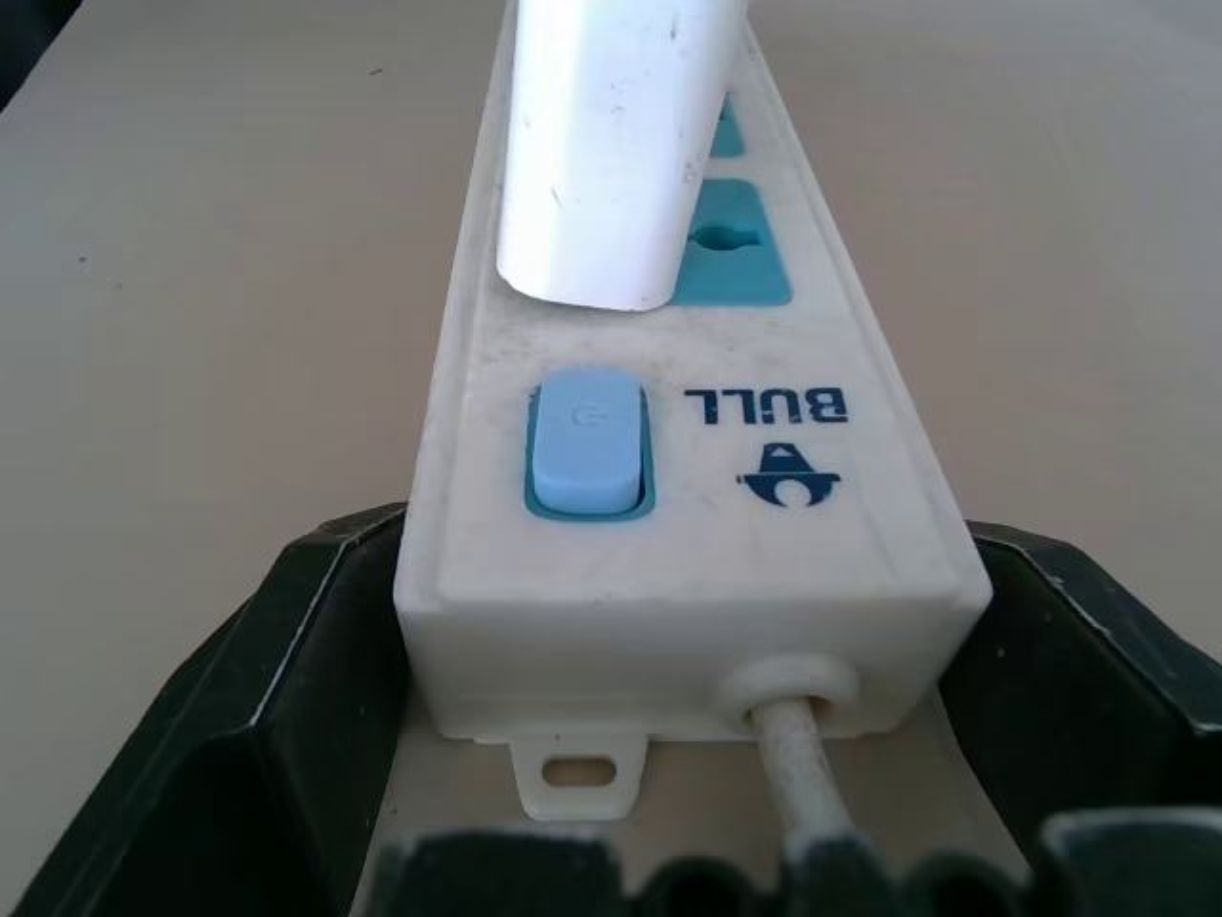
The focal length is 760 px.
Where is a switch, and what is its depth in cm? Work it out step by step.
Location: (587, 444)
Edges: (533, 442), (640, 442)
Apparent span = 640 - 533 = 107 px
True span ≈ 1.1 cm
Depth = focal length × true span / apparent span = 760 × 1.1 / 107 = 7.8 cm
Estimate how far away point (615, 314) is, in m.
0.10
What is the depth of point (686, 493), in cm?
7.7
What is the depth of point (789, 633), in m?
0.07
